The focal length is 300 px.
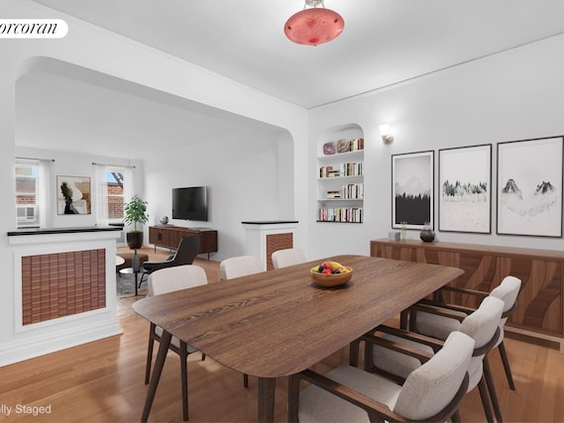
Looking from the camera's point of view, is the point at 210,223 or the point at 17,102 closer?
the point at 17,102

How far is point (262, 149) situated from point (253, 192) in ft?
2.78

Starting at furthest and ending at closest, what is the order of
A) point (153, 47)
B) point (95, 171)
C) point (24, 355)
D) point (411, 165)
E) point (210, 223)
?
1. point (95, 171)
2. point (210, 223)
3. point (411, 165)
4. point (153, 47)
5. point (24, 355)

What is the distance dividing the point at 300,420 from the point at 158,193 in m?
8.29

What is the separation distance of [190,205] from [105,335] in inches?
183

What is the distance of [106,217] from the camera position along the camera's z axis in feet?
27.4

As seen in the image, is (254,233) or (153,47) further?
(254,233)

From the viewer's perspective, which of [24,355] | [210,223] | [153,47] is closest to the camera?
[24,355]

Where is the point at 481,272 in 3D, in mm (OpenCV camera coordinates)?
(1854, 572, 2853)

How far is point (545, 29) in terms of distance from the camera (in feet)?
8.87

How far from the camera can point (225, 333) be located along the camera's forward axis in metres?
1.15

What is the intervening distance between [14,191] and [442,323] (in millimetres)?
3115

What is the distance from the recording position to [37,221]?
747 centimetres

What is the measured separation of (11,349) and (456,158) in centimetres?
441

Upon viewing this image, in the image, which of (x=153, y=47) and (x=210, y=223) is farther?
(x=210, y=223)

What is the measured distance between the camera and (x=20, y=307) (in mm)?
2263

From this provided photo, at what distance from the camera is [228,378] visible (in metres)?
2.05

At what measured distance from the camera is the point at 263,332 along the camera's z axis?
1.16 metres

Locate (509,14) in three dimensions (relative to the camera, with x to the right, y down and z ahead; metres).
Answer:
(1.85, -1.60, 2.49)

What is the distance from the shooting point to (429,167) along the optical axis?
360 centimetres

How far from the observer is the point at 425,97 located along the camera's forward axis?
3606 mm

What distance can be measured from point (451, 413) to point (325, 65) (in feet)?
10.7

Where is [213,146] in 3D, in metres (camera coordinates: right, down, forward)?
(-1.51, -1.44, 6.67)
